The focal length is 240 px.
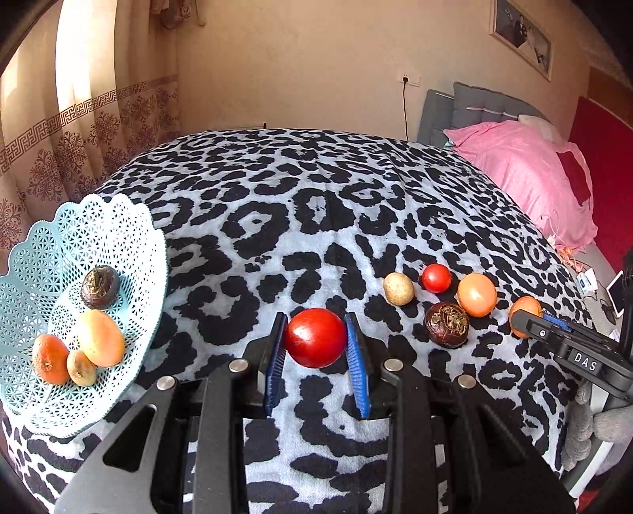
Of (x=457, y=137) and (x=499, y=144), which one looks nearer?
(x=499, y=144)

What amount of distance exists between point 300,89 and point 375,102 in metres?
0.51

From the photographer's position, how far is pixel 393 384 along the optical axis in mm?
71

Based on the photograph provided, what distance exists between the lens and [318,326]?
0.11 meters

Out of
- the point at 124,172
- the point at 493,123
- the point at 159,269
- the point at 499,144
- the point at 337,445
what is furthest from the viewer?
the point at 493,123

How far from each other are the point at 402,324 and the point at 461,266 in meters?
0.11

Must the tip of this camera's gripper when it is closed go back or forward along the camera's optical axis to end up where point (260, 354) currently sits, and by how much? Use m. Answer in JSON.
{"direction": "back", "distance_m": 0.044}

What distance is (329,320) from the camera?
0.11 m

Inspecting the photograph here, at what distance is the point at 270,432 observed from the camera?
11.9 cm

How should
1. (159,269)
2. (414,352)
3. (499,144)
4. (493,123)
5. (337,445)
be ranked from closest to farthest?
(337,445)
(159,269)
(414,352)
(499,144)
(493,123)

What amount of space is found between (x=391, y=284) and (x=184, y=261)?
0.18m

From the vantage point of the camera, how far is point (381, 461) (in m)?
0.11

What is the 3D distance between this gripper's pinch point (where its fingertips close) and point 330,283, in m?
0.08

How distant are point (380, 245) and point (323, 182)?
118mm

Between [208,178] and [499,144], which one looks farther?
[499,144]

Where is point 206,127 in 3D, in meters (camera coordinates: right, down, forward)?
(-0.716, -0.877, 1.340)

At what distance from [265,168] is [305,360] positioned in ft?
0.93

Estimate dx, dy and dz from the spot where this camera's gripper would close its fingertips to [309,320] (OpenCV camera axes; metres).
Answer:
(-0.002, -0.006, -0.016)

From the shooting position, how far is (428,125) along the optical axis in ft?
4.72

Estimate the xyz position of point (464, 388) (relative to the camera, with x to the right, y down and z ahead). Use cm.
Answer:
(4.9, 4.2, 6.0)

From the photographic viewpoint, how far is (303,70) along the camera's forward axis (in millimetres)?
1185

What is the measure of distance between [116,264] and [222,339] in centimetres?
13.4

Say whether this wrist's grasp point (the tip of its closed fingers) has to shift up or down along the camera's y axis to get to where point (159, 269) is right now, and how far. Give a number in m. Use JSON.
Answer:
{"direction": "up", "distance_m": 0.028}

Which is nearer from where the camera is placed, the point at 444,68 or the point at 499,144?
the point at 499,144

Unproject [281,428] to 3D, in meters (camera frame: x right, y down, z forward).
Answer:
(-0.020, 0.103, 0.123)

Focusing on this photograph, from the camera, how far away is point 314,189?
28.7 cm

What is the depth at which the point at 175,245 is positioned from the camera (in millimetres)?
213
